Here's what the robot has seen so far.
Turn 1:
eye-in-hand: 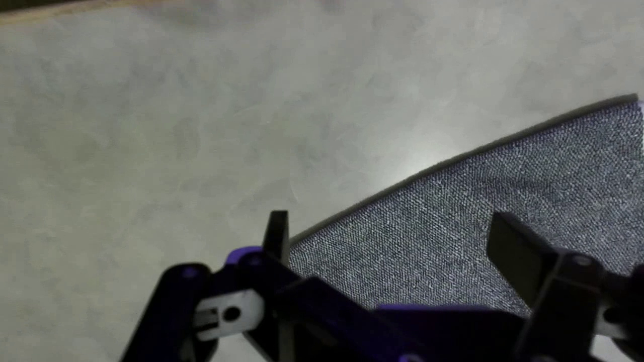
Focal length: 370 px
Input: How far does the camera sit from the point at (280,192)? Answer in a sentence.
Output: I'd estimate 41.0 centimeters.
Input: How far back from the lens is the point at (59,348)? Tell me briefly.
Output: 51.2 centimeters.
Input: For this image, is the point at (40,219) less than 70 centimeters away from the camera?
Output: Yes
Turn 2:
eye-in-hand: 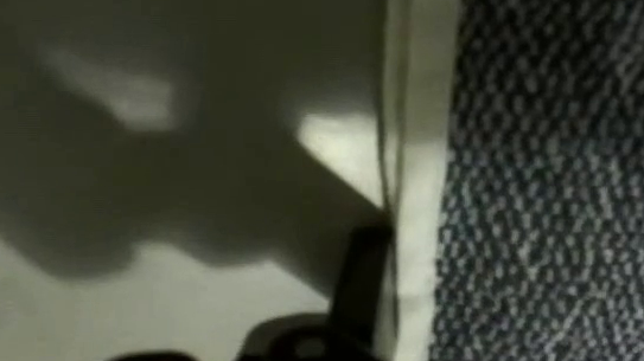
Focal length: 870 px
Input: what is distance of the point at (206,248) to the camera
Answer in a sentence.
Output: I'd say 15.0 centimeters.
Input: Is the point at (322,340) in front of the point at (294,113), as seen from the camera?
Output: Yes
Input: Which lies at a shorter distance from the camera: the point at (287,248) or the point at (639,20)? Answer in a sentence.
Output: The point at (639,20) is in front.
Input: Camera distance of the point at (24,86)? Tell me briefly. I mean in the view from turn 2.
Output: 13.3 centimeters from the camera.
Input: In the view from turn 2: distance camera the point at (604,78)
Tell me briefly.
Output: Estimated at 13.6 centimeters.
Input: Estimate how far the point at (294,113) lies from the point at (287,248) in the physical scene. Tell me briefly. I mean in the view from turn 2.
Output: Straight line: 2.5 centimeters.
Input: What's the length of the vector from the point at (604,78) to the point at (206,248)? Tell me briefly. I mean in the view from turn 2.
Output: Around 7.2 centimeters.
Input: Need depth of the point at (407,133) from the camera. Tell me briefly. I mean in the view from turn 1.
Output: 37.8 centimeters from the camera.
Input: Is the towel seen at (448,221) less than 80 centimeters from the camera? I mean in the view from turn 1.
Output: Yes
